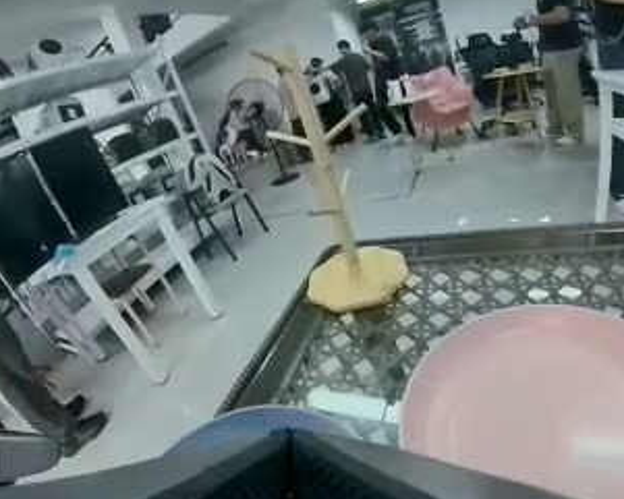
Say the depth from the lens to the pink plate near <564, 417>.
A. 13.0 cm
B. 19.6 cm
B.
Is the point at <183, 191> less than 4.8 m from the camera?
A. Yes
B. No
A.
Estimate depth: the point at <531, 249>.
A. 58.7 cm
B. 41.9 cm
B.
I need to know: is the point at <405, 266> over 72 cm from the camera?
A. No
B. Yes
A.
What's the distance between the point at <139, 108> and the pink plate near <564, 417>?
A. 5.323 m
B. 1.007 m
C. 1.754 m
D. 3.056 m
D.
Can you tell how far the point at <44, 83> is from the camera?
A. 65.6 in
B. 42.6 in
A.
